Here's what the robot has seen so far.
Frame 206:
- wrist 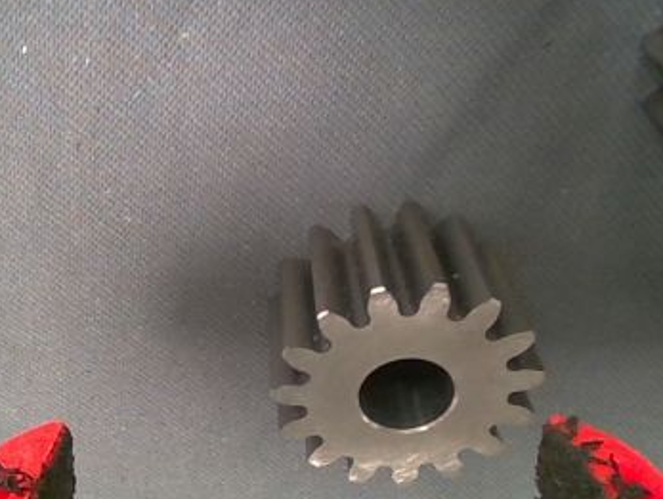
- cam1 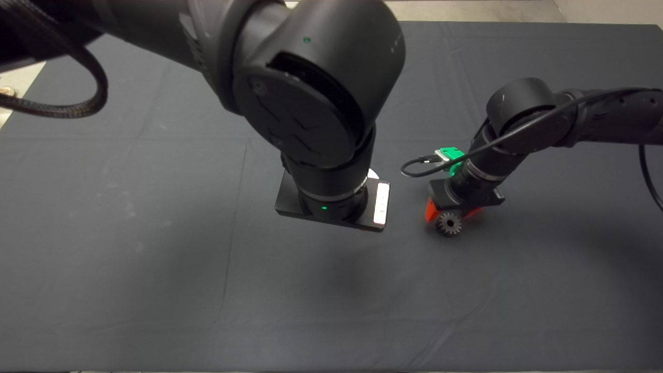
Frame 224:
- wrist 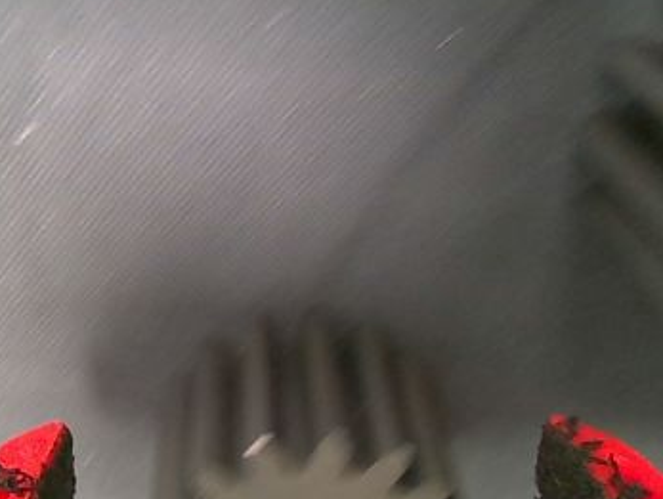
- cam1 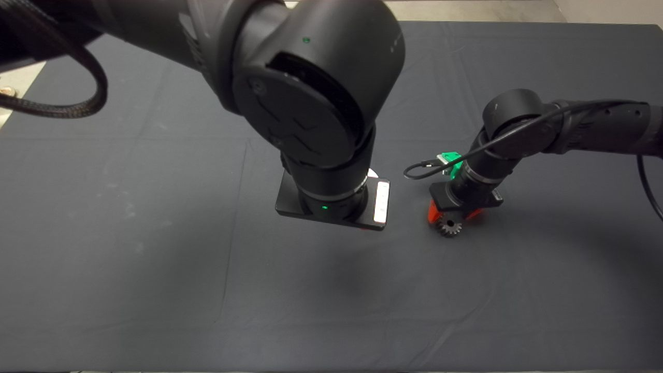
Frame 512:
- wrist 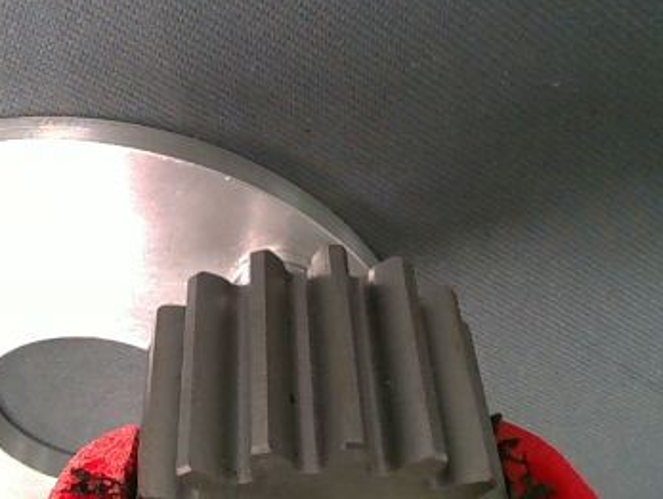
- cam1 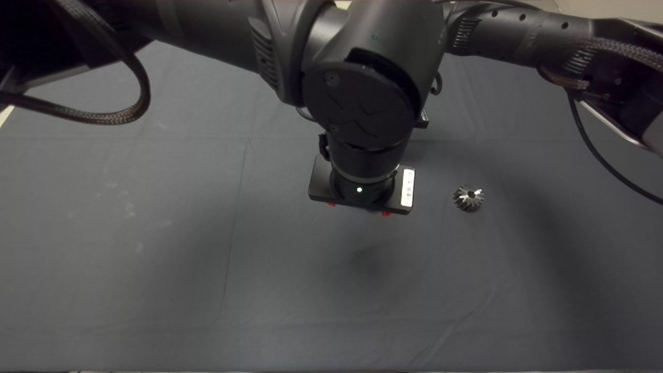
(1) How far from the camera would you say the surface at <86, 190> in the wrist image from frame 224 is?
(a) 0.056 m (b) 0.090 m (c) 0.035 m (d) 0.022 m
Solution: b
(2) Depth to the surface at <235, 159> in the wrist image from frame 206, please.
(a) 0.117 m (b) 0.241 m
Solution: a
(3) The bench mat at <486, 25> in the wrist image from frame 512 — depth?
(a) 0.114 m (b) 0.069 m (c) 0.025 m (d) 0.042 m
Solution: a
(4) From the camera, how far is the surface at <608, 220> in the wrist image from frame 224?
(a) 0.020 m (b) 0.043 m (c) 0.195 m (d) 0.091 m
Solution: d
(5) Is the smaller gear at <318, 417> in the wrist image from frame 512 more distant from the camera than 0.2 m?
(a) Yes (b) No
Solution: b
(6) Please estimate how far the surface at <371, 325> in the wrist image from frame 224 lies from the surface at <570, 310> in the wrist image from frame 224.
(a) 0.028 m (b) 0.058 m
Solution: a
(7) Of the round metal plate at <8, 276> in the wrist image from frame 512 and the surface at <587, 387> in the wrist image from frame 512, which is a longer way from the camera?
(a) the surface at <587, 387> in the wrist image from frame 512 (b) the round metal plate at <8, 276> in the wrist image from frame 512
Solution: a
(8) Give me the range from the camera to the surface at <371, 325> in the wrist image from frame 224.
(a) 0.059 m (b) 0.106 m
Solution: b
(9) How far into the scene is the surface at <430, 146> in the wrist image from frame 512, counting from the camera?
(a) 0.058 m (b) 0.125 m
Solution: b
